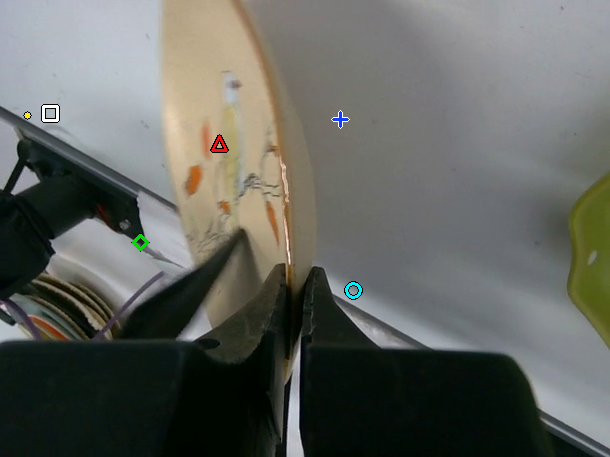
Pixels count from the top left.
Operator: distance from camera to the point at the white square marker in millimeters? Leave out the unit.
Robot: 398
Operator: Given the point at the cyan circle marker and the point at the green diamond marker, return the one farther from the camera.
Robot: point at the green diamond marker
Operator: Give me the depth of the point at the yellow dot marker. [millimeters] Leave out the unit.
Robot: 429
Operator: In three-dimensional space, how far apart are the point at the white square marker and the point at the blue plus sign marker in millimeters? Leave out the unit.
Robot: 352
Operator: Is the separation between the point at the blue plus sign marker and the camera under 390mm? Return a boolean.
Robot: True
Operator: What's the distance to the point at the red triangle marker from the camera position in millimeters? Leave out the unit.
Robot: 206
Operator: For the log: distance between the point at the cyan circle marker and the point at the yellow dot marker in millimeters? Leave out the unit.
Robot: 424
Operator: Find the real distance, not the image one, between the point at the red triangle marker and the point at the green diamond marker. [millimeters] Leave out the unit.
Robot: 311
